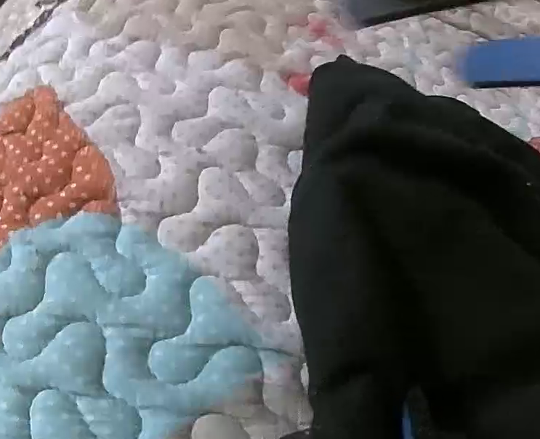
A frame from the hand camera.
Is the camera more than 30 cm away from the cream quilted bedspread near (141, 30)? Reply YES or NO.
NO
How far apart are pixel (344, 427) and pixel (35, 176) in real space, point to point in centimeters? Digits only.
13
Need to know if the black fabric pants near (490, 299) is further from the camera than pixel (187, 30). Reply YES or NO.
NO
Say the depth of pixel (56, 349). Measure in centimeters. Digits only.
12
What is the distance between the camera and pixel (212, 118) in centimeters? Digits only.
18
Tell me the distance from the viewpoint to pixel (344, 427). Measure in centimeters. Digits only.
9
